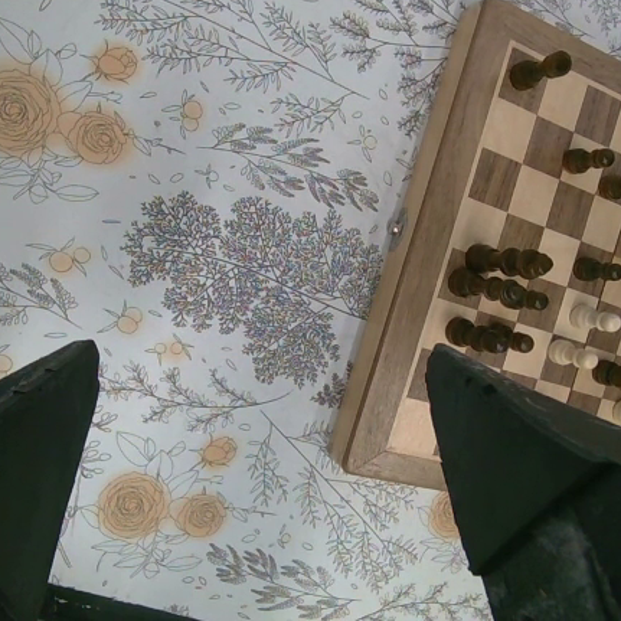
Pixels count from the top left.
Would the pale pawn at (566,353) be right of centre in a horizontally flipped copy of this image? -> no
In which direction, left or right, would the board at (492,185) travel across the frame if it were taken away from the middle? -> right
